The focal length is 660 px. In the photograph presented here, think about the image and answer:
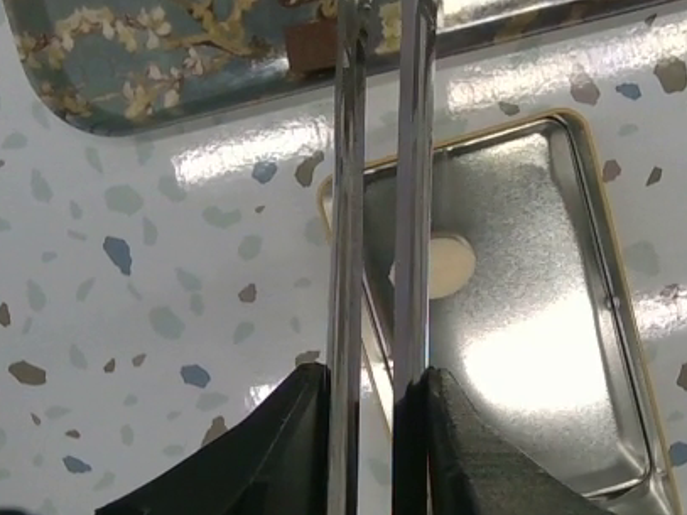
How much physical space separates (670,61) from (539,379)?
162mm

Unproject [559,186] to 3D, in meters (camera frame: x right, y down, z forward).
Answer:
(0.102, -0.034, 0.304)

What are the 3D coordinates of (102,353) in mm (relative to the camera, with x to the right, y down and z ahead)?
(-126, 51, 358)

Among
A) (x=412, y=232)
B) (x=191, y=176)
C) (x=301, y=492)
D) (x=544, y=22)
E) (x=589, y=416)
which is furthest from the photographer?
(x=191, y=176)

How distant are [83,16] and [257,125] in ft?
0.322

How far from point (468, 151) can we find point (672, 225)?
104 mm

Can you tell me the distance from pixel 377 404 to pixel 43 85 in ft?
0.730

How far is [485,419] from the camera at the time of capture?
1.066 ft

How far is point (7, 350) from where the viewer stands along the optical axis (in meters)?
0.367

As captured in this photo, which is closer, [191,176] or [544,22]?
[544,22]

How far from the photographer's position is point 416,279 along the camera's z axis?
0.140 m

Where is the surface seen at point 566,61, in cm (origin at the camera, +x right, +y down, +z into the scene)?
(10.4, -9.1, 29.9)

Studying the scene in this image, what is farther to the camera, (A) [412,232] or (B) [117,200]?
(B) [117,200]

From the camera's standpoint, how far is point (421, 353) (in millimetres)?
139

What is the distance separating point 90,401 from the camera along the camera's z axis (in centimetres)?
36.3

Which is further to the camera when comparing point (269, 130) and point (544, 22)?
point (269, 130)

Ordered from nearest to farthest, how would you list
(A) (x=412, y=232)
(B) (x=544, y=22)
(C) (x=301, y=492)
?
(C) (x=301, y=492), (A) (x=412, y=232), (B) (x=544, y=22)

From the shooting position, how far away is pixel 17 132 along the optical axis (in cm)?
34.9

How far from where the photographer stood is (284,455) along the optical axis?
94 mm

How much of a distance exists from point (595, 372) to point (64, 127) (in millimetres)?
291

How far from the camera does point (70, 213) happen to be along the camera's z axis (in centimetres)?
35.0

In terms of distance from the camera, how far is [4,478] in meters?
0.378

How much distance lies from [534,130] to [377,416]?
162 millimetres
